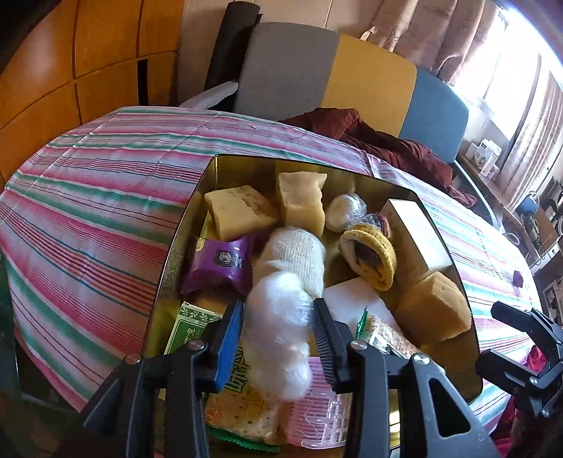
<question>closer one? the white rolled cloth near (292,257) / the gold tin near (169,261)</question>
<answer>gold tin</answer>
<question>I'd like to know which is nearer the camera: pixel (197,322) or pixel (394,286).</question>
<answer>pixel (197,322)</answer>
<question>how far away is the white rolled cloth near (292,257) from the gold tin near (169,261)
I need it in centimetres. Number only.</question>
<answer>9.0</answer>
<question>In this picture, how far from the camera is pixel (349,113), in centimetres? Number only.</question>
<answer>50.3</answer>
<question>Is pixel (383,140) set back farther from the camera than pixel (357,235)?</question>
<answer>yes</answer>
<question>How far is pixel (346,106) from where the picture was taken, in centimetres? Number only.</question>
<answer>75.1</answer>
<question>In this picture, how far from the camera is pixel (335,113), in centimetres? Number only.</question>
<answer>50.0</answer>
